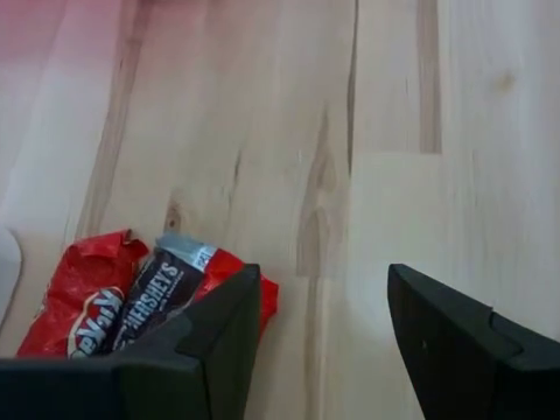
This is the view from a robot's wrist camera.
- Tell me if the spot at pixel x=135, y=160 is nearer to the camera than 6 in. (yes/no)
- no
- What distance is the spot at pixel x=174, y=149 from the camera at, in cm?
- Around 19.5 cm.
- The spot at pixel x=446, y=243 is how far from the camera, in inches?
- 6.6 in, roughly.
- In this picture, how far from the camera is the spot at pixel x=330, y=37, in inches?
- The camera is 8.1 in from the spot at pixel x=330, y=37.
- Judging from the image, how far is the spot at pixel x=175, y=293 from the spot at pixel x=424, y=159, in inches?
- 5.1 in or so.
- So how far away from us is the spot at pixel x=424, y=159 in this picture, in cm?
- The spot at pixel x=424, y=159 sits about 18.1 cm away.
